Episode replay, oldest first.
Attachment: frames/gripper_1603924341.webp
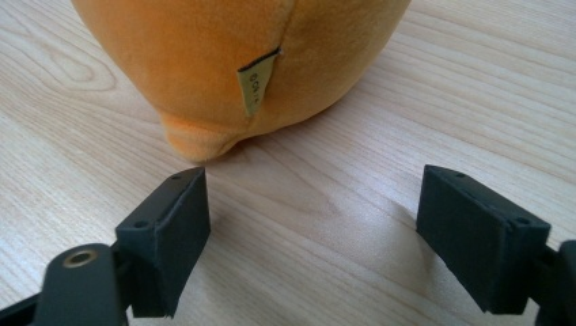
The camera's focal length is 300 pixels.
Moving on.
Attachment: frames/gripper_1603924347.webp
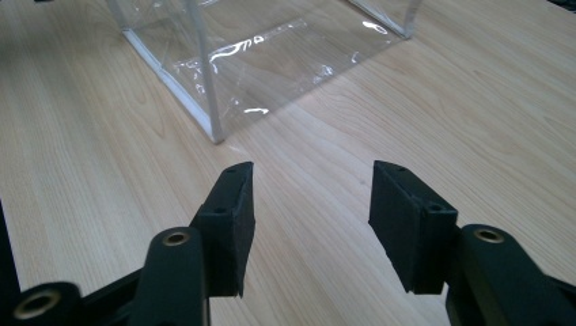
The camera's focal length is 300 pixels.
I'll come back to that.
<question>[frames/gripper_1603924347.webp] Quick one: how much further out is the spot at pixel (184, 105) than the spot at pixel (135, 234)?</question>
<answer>6.5 cm</answer>
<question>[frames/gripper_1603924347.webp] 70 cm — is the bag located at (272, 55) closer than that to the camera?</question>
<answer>yep</answer>
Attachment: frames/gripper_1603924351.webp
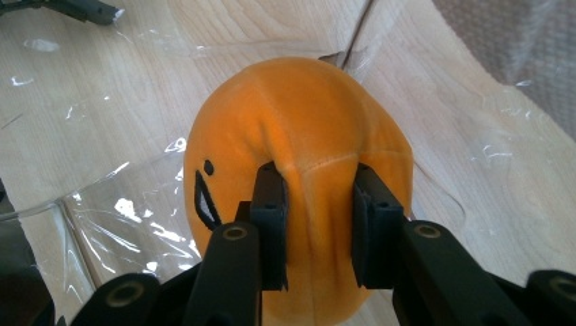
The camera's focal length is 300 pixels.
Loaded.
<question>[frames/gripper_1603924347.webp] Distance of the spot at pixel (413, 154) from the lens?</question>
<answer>24.6 cm</answer>
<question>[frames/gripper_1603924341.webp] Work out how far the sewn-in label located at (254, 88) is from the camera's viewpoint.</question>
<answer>7.5 cm</answer>
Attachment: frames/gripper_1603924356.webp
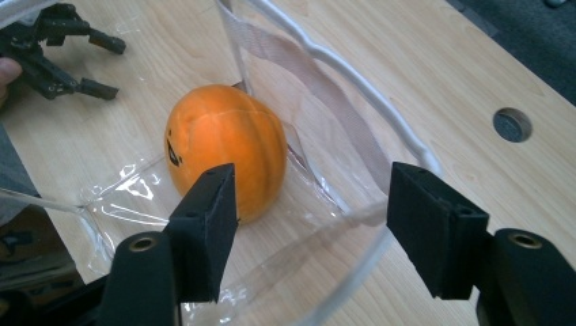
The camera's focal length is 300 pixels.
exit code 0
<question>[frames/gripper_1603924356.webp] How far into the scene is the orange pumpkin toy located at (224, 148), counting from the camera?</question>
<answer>22.9 cm</answer>
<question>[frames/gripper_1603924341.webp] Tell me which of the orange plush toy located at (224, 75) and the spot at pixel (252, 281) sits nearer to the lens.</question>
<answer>the orange plush toy located at (224, 75)</answer>
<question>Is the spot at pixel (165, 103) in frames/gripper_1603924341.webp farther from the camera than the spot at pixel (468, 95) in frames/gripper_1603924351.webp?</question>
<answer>nope</answer>
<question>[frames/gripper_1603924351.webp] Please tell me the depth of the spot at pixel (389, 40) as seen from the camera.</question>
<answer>22.3 cm</answer>
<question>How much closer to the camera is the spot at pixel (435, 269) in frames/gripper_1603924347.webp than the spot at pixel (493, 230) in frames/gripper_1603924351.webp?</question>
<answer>14.1 cm</answer>
